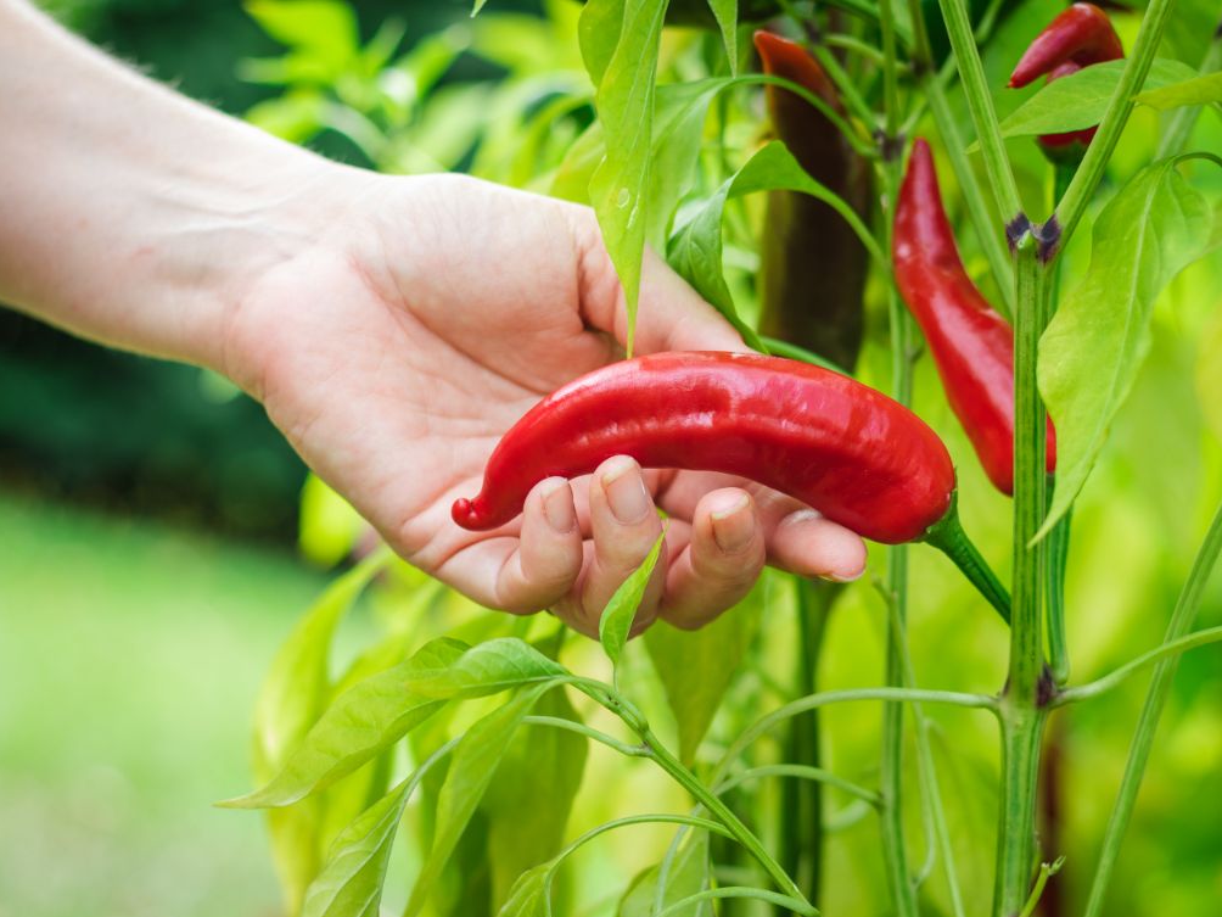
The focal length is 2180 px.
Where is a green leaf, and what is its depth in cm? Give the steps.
Location: (1113, 316)
Edges: (1040, 535), (1171, 163)
Span in the image = √((1171 − 1040)² + (535 − 163)²) = 394 px
Actual span ≈ 8.8 cm
Depth = focal length × actual span / span in the image = 2180 × 8.8 / 394 = 48.7 cm
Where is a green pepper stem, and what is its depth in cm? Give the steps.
Location: (968, 558)
Edges: (939, 519), (1008, 621)
Span in the image = √((1008 − 939)² + (621 − 519)²) = 123 px
Actual span ≈ 3.2 cm
Depth = focal length × actual span / span in the image = 2180 × 3.2 / 123 = 56.7 cm
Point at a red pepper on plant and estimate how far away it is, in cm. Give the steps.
Location: (733, 436)
Edges: (514, 426), (947, 453)
Span in the image = √((947 − 514)² + (453 − 426)²) = 434 px
Actual span ≈ 11.2 cm
Depth = focal length × actual span / span in the image = 2180 × 11.2 / 434 = 56.3 cm
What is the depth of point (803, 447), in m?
0.563
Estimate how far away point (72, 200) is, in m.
0.715
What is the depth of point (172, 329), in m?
0.699
